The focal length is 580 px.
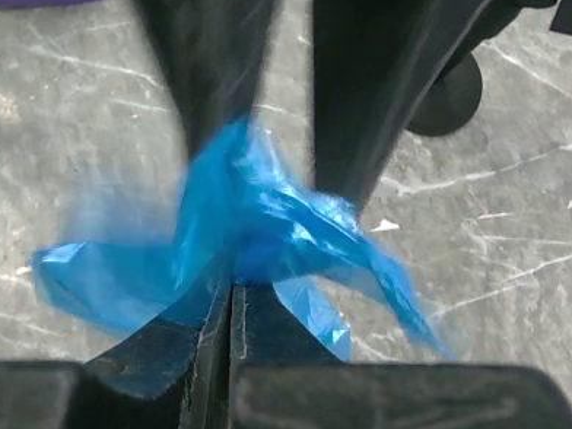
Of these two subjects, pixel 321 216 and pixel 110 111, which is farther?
pixel 110 111

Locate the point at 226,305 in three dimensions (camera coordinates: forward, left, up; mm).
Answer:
(108, 11, -17)

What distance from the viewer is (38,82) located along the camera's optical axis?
48.8cm

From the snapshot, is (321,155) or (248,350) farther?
(321,155)

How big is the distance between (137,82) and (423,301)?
0.322 m

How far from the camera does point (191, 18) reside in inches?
4.63

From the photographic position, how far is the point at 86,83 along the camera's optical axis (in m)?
0.497

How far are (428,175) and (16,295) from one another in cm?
37.5

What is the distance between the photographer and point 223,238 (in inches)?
4.73

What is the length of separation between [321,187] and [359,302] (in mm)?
372

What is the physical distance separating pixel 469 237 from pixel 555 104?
0.178 meters

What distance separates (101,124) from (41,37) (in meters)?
0.100

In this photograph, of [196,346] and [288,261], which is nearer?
[196,346]

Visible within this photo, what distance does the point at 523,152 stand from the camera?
57.3 cm

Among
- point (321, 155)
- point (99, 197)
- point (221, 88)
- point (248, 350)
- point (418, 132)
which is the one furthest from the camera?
point (418, 132)

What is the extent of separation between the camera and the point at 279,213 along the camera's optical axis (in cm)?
11.4

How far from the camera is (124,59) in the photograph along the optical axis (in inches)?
20.05

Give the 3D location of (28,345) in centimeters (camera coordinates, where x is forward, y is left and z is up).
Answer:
(44.3, 20.2, -10.3)

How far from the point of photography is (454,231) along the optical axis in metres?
0.539

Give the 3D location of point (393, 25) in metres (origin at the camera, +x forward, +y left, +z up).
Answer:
(0.123, -0.023, 0.041)

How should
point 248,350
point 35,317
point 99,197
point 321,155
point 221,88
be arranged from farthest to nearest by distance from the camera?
point 99,197 > point 35,317 > point 321,155 > point 221,88 > point 248,350

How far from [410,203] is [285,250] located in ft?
1.425

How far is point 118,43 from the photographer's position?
1.677ft
